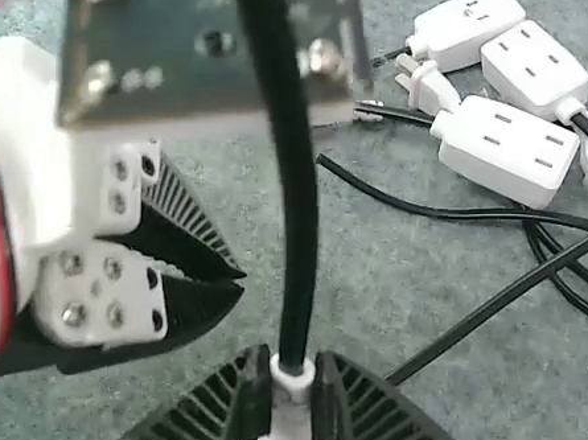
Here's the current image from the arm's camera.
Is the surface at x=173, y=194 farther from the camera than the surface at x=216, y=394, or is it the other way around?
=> The surface at x=173, y=194 is more distant.
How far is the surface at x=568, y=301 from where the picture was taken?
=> Estimated at 22.6 cm.
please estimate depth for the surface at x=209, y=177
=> That's 26.6 cm.
